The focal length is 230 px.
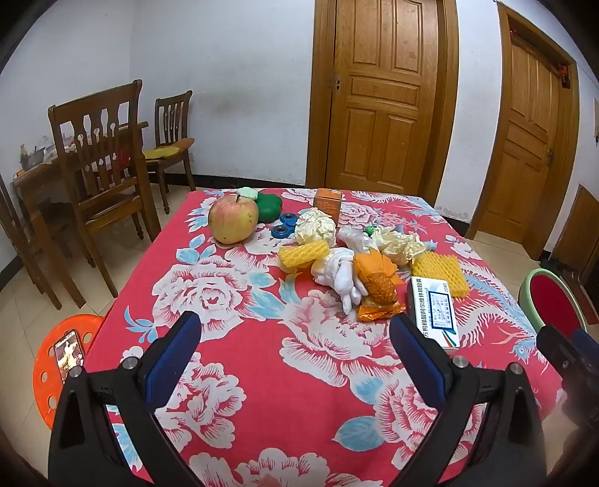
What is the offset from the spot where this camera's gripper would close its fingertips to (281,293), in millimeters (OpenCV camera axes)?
(-17, 16, 125)

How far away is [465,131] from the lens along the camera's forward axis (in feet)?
3.509

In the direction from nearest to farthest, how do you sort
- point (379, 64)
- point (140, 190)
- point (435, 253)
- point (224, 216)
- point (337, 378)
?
point (337, 378)
point (224, 216)
point (435, 253)
point (140, 190)
point (379, 64)

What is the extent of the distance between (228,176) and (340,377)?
1931mm

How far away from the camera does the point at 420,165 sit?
1.503 m

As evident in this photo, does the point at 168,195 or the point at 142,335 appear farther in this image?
the point at 168,195

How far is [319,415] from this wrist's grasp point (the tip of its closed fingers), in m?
0.099

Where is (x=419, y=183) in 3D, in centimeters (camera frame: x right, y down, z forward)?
(96.3, -50.6, 158.2)

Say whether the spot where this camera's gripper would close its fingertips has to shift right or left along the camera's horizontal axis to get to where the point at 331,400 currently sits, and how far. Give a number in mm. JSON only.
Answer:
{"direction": "right", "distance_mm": 29}

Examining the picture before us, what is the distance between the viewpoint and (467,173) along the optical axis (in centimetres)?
122.1

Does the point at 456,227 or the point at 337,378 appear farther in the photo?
the point at 456,227

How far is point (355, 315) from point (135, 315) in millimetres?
249

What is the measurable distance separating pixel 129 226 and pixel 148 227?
79.6 cm

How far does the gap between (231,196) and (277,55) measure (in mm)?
1523

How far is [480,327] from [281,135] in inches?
64.92

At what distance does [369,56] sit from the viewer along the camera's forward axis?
119.8cm

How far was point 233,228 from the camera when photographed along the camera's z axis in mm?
298

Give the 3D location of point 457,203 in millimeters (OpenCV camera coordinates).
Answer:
(1176, -327, 1362)

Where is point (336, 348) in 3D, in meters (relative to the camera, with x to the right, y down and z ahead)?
(0.037, 0.093, 0.199)

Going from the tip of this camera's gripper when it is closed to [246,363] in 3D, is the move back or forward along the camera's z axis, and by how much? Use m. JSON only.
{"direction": "forward", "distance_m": 0.053}

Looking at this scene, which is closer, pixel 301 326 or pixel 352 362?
pixel 352 362

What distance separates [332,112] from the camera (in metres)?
1.571

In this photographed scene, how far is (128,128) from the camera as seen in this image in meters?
0.673

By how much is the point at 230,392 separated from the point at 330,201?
0.966ft

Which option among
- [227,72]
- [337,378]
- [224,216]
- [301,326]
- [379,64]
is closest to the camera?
[337,378]

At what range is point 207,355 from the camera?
0.185 m

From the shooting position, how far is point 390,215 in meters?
0.426
